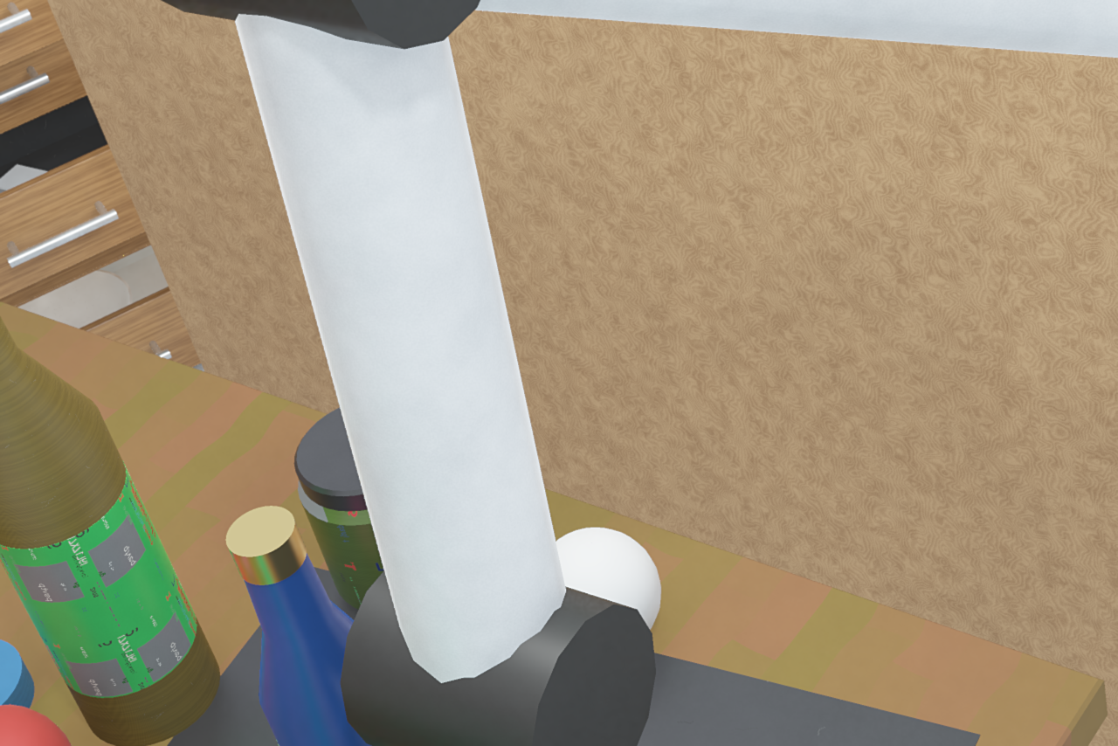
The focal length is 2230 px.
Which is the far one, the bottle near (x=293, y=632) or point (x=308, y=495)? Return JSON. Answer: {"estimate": "point (x=308, y=495)"}
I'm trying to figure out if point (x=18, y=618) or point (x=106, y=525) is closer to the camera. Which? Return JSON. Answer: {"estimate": "point (x=106, y=525)"}
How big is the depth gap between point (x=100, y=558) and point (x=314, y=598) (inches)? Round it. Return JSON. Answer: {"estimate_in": 6}
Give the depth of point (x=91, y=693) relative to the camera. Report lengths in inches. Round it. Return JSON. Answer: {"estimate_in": 46}
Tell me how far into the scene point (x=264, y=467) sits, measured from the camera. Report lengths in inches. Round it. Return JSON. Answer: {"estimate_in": 53}
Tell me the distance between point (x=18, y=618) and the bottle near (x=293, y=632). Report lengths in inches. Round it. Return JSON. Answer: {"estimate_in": 15}
